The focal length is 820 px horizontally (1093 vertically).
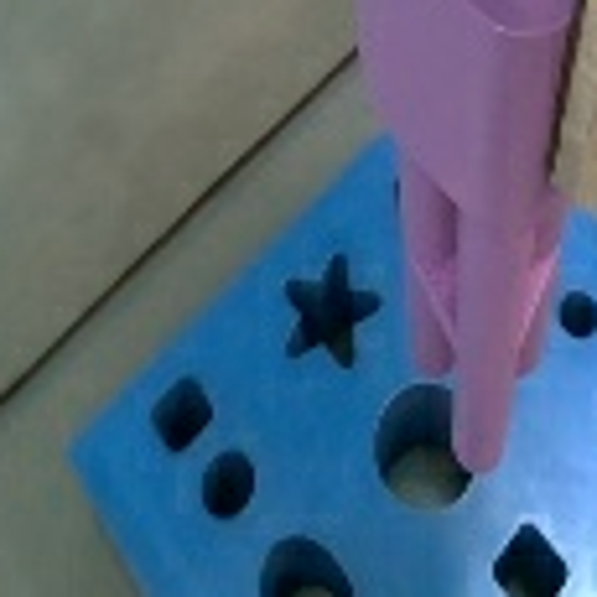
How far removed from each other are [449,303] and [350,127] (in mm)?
273

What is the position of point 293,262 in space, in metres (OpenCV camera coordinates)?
(-0.001, -0.013, 0.388)

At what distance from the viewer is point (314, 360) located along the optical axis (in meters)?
0.36

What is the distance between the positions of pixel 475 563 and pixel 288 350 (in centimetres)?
10.9

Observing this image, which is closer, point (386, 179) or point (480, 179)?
point (480, 179)

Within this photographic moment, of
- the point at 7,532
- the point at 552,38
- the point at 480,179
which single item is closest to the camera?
the point at 552,38

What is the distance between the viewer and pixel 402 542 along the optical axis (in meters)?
0.33

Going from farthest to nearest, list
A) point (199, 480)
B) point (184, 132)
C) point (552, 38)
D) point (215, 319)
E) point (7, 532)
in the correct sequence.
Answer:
point (184, 132) → point (7, 532) → point (215, 319) → point (199, 480) → point (552, 38)

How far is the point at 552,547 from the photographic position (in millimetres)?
317

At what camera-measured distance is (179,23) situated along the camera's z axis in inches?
17.28

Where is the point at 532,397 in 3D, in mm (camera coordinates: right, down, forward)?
(100, 32, 342)

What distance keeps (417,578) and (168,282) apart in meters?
0.20

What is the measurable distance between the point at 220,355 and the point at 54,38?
14.8cm

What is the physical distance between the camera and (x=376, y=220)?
0.39 meters

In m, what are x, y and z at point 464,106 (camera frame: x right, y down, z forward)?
(0.029, -0.025, 0.140)

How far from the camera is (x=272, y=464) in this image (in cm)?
34.8

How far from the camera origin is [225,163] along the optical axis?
47.0 centimetres

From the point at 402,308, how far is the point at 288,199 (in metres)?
0.12

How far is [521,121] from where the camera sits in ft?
0.43

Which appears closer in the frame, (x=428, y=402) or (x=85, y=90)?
(x=428, y=402)

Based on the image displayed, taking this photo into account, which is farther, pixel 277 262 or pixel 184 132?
pixel 184 132

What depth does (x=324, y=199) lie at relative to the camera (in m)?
0.40

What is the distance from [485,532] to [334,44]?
0.26 meters
